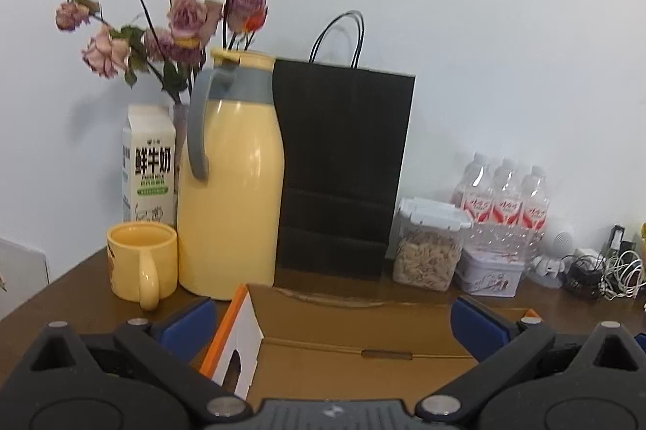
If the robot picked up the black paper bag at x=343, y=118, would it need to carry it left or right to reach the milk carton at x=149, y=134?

Left

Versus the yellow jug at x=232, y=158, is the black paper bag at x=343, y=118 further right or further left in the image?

Right

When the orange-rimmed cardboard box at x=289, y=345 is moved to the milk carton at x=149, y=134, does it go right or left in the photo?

Left

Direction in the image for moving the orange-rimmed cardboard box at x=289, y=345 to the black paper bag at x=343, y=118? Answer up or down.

Up

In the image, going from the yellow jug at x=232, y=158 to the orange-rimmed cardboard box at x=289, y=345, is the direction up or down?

Down

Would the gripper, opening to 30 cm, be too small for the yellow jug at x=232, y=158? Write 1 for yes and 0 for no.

0

